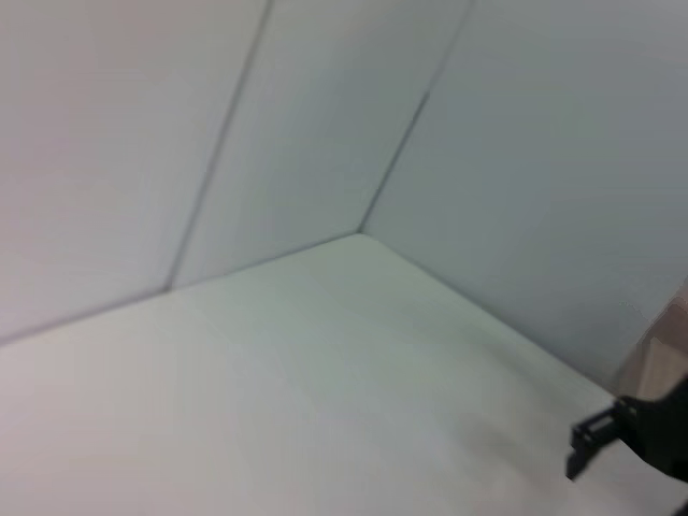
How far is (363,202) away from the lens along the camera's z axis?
0.90 meters

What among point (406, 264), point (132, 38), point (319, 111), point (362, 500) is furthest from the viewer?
point (406, 264)

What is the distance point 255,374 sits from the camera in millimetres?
569

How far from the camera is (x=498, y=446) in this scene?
0.62 metres

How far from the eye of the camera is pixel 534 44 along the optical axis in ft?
2.62

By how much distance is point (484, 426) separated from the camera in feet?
2.12

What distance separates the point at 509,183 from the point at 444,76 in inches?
6.38

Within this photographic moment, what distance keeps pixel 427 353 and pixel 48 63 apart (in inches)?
19.11

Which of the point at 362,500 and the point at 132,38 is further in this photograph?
the point at 362,500

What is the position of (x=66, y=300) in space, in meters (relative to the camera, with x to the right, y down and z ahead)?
(-0.207, 0.030, 0.506)

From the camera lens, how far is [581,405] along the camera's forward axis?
2.503 ft

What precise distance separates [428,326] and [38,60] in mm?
531

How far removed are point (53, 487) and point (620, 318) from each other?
67.6 cm

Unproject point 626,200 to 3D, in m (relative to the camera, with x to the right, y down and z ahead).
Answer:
(0.345, -0.072, 0.787)

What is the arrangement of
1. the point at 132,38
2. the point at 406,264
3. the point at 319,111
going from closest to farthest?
1. the point at 132,38
2. the point at 319,111
3. the point at 406,264

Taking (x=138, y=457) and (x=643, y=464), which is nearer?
(x=138, y=457)

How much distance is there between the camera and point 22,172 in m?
0.41

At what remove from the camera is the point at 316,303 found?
718 mm

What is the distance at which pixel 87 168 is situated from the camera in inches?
17.60

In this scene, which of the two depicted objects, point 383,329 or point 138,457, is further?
point 383,329

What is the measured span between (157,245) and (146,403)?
0.14 m

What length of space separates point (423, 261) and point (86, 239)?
53.9cm

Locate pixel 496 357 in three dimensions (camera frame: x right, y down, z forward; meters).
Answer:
(0.190, 0.116, 0.785)
